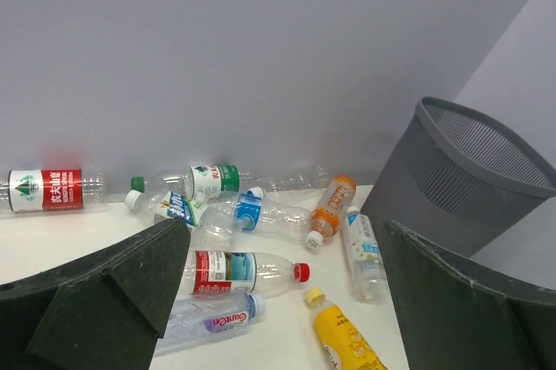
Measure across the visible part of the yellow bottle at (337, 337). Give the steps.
Actual size: about 5.4 cm
Opposite edges: (324, 348), (353, 325)
Size in pixels = sqrt((353 - 324)^2 + (348 - 325)^2) = 37 px
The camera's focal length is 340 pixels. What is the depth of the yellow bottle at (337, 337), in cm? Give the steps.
Depth = focal length * actual size / size in pixels = 340 * 5.4 / 37 = 49.6 cm
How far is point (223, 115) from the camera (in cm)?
60.6
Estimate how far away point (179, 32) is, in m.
0.483
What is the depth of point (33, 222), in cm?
51.2
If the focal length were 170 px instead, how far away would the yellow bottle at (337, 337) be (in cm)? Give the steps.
Depth = focal length * actual size / size in pixels = 170 * 5.4 / 37 = 24.8 cm
